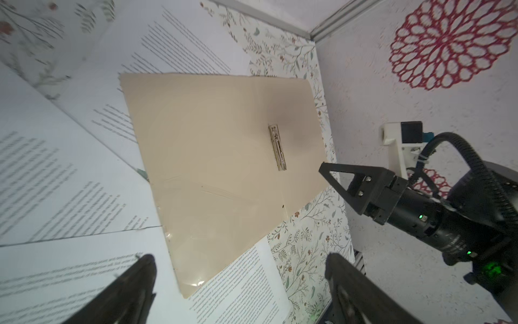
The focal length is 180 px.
Along the gripper's pointing direction, would the small metal fastener lie beyond a 0.44 meters advance?
[1] Yes
[2] No
[2] No

Which way should the end effector shift to line up with the small metal fastener, left or right?
[1] right
[2] left
[1] right

